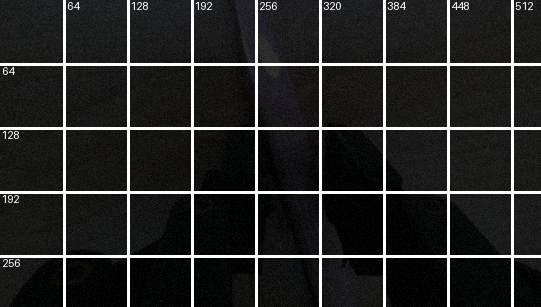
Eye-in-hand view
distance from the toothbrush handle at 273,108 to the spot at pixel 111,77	46 mm
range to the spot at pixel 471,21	107 mm
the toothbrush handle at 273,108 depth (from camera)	89 mm
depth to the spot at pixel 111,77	93 mm
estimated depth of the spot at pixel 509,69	113 mm
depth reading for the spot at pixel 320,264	98 mm
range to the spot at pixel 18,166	95 mm
